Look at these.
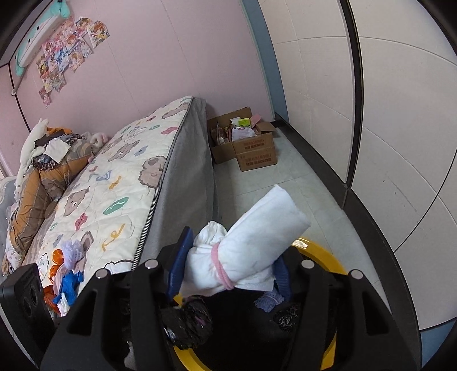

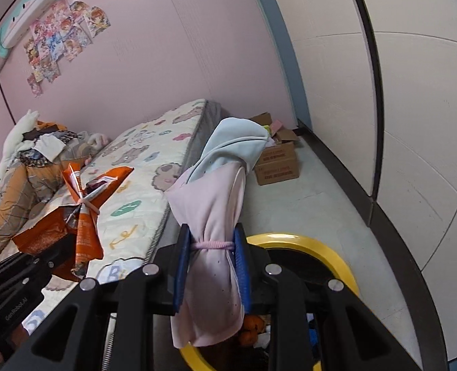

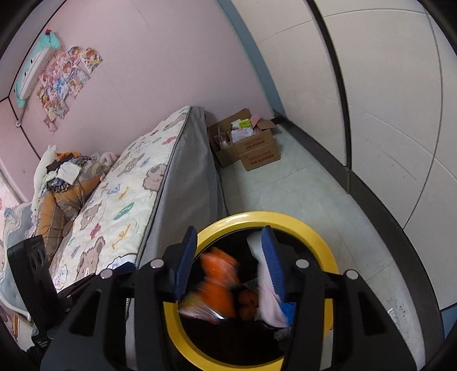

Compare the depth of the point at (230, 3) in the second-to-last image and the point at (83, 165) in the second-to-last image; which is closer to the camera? the point at (230, 3) in the second-to-last image
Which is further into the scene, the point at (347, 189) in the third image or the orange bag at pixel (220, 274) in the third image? the point at (347, 189) in the third image
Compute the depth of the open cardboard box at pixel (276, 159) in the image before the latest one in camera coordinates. 1275 millimetres
